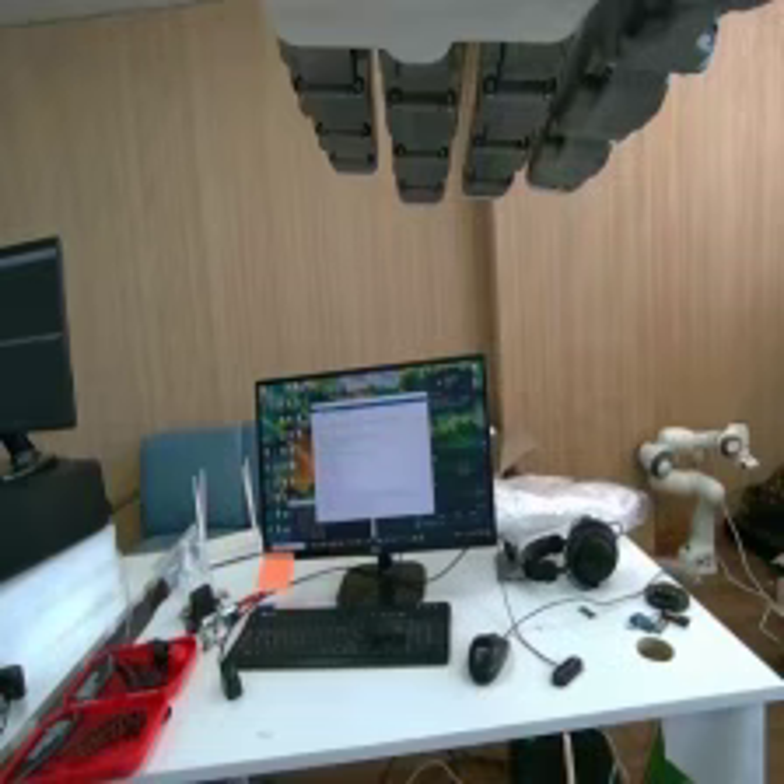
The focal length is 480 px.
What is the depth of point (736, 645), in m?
0.837
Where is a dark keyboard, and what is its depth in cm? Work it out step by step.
Position in the image: (334, 638)
Edge pixels: (235, 642), (449, 633)
Span in pixels = √((449 - 235)² + (642 - 633)²) = 214 px
Real span ≈ 44.0 cm
Depth = focal length · real span / span in pixels = 480 · 44.0 / 214 = 98.7 cm
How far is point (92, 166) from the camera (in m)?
2.794
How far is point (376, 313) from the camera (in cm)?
285.6
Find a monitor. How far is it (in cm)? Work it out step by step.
Position in the image: (383, 463)
Edge pixels: (264, 490), (491, 475)
Span in pixels = √((491 - 264)² + (490 - 475)²) = 227 px
Real span ≈ 53.1 cm
Depth = focal length · real span / span in pixels = 480 · 53.1 / 227 = 112.3 cm
